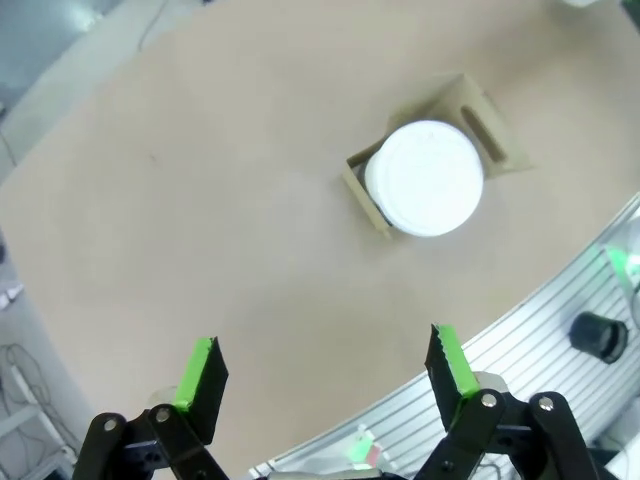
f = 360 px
which nearer the carrier seen at column 482, row 109 or pixel column 220, row 78: The carrier seen at column 482, row 109
pixel column 396, row 445 distance from viewpoint: 58.9 cm
lens-to-pixel column 279, row 379 distance: 45.0 cm
depth reading for pixel column 163, row 333: 45.1 cm
pixel column 163, row 333 / the carrier seen at column 482, row 109 distance: 45.1 cm
